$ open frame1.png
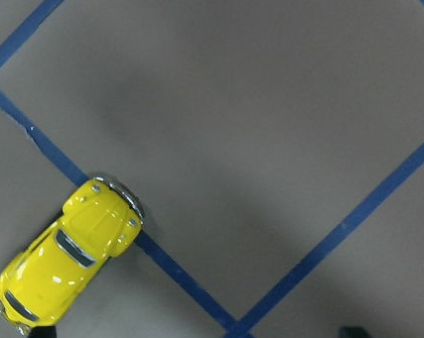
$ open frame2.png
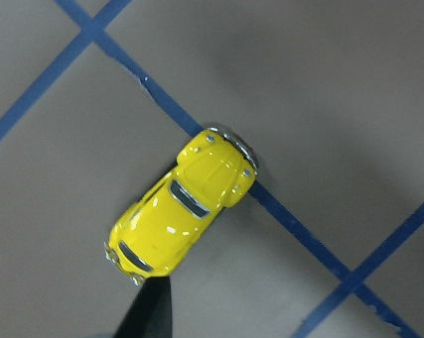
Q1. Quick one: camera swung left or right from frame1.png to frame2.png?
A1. Left

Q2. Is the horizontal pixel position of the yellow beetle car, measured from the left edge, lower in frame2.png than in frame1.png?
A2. No

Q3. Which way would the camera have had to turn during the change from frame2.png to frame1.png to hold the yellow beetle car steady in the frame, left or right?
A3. Left

